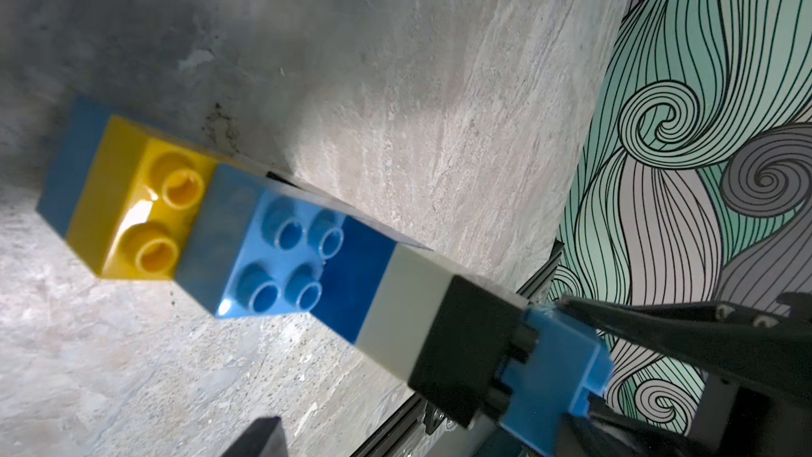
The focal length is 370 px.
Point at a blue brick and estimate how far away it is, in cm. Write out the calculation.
Location: (565, 372)
Endpoints: (510, 360), (588, 404)
Span in pixels = sqrt((588 - 510)^2 + (404 - 360)^2) = 90 px
Actual span: about 2.3 cm
Distance from the camera = focal length * actual span / span in pixels = 370 * 2.3 / 90 = 9.5 cm
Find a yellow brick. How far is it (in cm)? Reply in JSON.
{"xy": [149, 175], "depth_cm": 8.3}
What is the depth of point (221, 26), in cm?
12.3
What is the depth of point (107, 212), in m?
0.08
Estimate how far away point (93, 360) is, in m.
0.13
